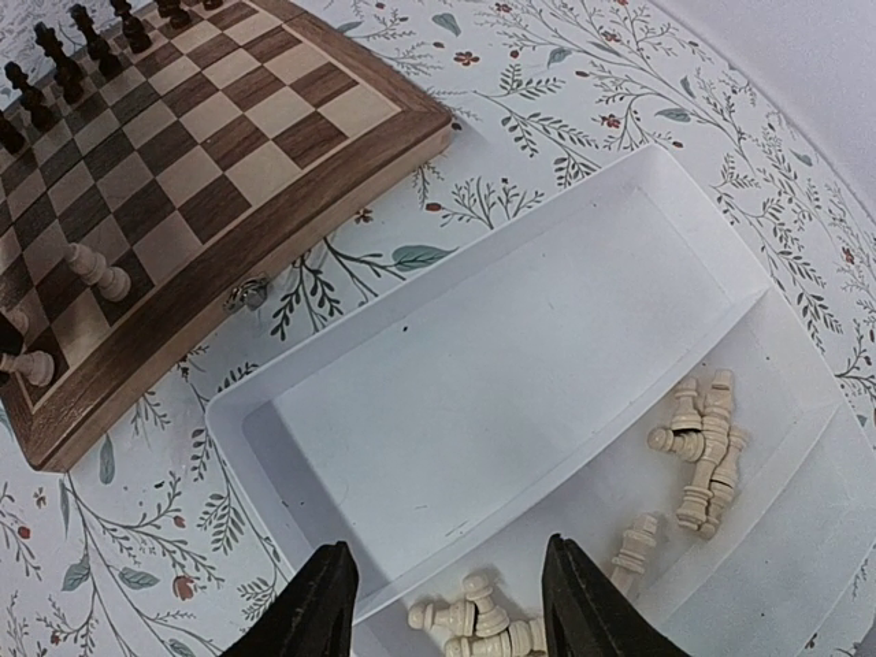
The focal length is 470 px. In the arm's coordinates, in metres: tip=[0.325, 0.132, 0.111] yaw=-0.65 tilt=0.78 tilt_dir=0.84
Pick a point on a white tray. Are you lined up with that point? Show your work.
White tray: pixel (412, 430)
Going straight down, the gripper lands at: (426, 523)
Offset right in the image: about -0.006 m
Offset up in the image: about 0.041 m
Image right, in the arm's axes = (cos(yaw), sin(yaw)) = (cos(-0.65), sin(-0.65)) = (0.796, -0.605)
Image up, in the arm's axes = (-sin(yaw), cos(yaw)) = (0.605, 0.796)
Move = offset right * image right + offset up * image up = -0.006 * (0.796, -0.605) + 0.041 * (0.605, 0.796) = (0.020, 0.036) m
Target = tip + move = (0.325, 0.132) + (0.020, 0.036) = (0.345, 0.168) m
Distance to move = sqrt(0.020^2 + 0.036^2) = 0.041 m
Lined up (within 0.02 m)? 0.041 >= 0.02, so no
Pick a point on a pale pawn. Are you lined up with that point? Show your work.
Pale pawn: pixel (86, 263)
Going straight down, the gripper lands at: (426, 523)
Offset right in the image: about -0.148 m
Offset up in the image: about 0.099 m
Image right, in the arm's axes = (cos(yaw), sin(yaw)) = (cos(-0.65), sin(-0.65)) = (0.796, -0.605)
Image up, in the arm's axes = (-sin(yaw), cos(yaw)) = (0.605, 0.796)
Move = offset right * image right + offset up * image up = -0.148 * (0.796, -0.605) + 0.099 * (0.605, 0.796) = (-0.058, 0.168) m
Target = tip + move = (0.325, 0.132) + (-0.058, 0.168) = (0.267, 0.300) m
Distance to move = sqrt((-0.058)^2 + 0.168^2) = 0.178 m
Lined up (within 0.02 m)? 0.178 >= 0.02, so no
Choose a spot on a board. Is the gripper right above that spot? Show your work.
Board: pixel (205, 164)
Going straight down, the gripper lands at: (426, 523)
Offset right in the image: about -0.117 m
Offset up in the image: about 0.171 m
Image right, in the arm's axes = (cos(yaw), sin(yaw)) = (cos(-0.65), sin(-0.65)) = (0.796, -0.605)
Image up, in the arm's axes = (-sin(yaw), cos(yaw)) = (0.605, 0.796)
Move = offset right * image right + offset up * image up = -0.117 * (0.796, -0.605) + 0.171 * (0.605, 0.796) = (0.010, 0.207) m
Target = tip + move = (0.325, 0.132) + (0.010, 0.207) = (0.335, 0.339) m
Distance to move = sqrt(0.010^2 + 0.207^2) = 0.207 m
Lined up (within 0.02 m)? 0.207 >= 0.02, so no
